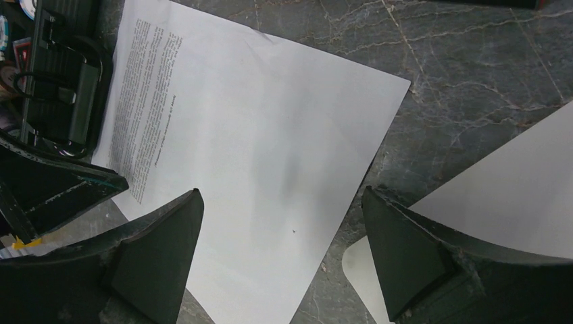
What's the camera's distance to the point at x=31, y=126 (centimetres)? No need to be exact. 31 centimetres
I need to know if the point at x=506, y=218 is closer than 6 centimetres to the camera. no
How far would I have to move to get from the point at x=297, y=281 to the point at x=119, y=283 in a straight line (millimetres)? 122 millimetres
